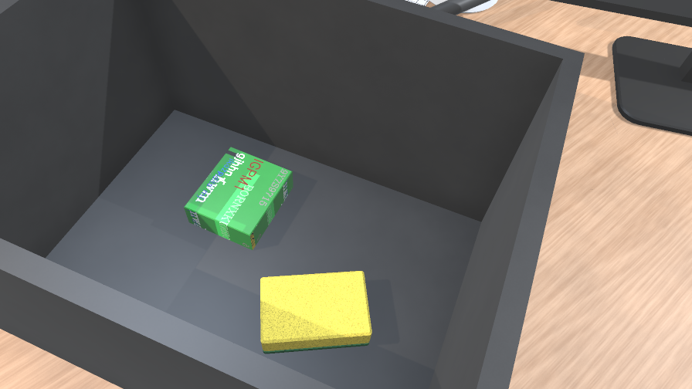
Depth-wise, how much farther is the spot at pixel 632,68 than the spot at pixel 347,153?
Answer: My estimate is 14.7 cm.
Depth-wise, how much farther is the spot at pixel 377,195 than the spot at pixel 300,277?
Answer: My estimate is 9.2 cm.
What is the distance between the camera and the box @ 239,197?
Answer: Around 51.3 cm.
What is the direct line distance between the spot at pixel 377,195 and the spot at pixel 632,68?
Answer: ~41.1 cm
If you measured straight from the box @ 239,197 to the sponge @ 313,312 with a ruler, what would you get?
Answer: ~14.0 cm
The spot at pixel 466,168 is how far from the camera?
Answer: Looks like 49.5 cm.
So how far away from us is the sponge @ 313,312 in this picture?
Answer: It's about 44.9 cm away.
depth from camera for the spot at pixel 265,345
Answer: The spot at pixel 265,345 sits about 43.7 cm away.
